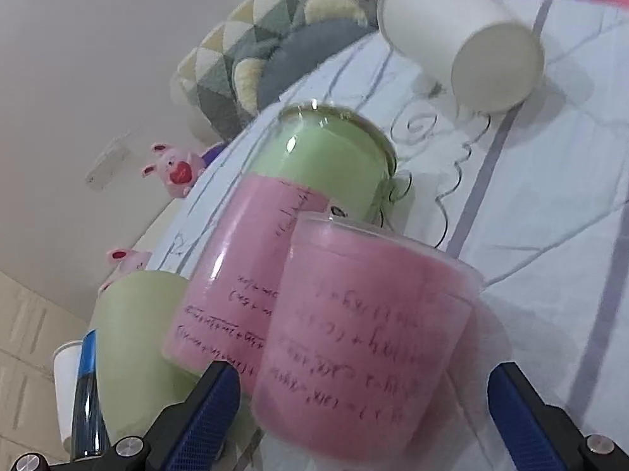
- Suppose the arm on whichever side of the frame is closer handles the pale green cup at (131, 319). Is that the left-side arm?
- yes
- Suppose a radar at the camera lens pinged once. Would the echo off the pale green cup at (131, 319) arrive after the echo off the pink cup at (374, 311)?
- yes
- In a horizontally mirrored copy of this shot, the pale green cup at (131, 319) sits on which side of the pink cup at (374, 311), right or left?
- right
